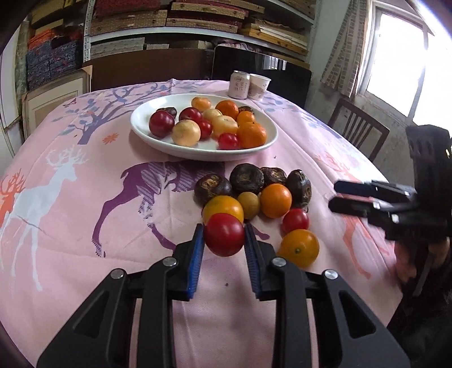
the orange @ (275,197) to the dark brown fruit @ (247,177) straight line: 4 centimeters.
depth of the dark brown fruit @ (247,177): 20 centimeters.
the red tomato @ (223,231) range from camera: 11 centimeters.
